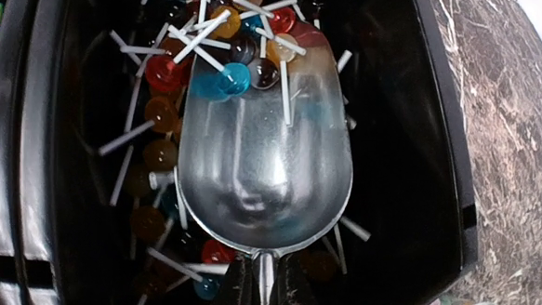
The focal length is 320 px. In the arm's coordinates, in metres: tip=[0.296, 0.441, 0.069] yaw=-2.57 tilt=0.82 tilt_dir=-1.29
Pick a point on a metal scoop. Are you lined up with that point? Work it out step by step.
Metal scoop: pixel (266, 184)
Spot straight below the gripper: (263, 268)
Error right in the image ≈ 0.003 m
Error up in the image ≈ 0.028 m
Image right, in the arm's axes = (cos(yaw), sin(yaw)) = (cos(-2.57), sin(-2.57)) = (-0.841, -0.541)
Image up, in the arm's axes = (-sin(yaw), cos(yaw)) = (0.541, -0.841)
Move = error right × image right + error up × image up = 0.003 × (-0.841, -0.541) + 0.028 × (0.541, -0.841) = (0.013, -0.025) m
New position = tip + move = (0.296, 0.441) + (0.013, -0.025) = (0.309, 0.416) m
Distance to move = √(0.013² + (-0.025)²) = 0.028 m
Lined up (within 0.02 m)? 0.028 ≥ 0.02, so no
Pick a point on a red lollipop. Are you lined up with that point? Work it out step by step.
Red lollipop: pixel (284, 17)
Spot straight below the gripper: (263, 268)
Error right in the image ≈ 0.015 m
Error up in the image ≈ 0.105 m
Image right, in the arm's axes = (cos(yaw), sin(yaw)) = (cos(-2.57), sin(-2.57)) = (-0.841, -0.541)
Image up, in the arm's axes = (-sin(yaw), cos(yaw)) = (0.541, -0.841)
Move = error right × image right + error up × image up = 0.015 × (-0.841, -0.541) + 0.105 × (0.541, -0.841) = (0.044, -0.096) m
New position = tip + move = (0.296, 0.441) + (0.044, -0.096) = (0.340, 0.345) m
Distance to move = √(0.044² + (-0.096)²) = 0.106 m
Lined up (within 0.02 m)? 0.106 ≥ 0.02, so no
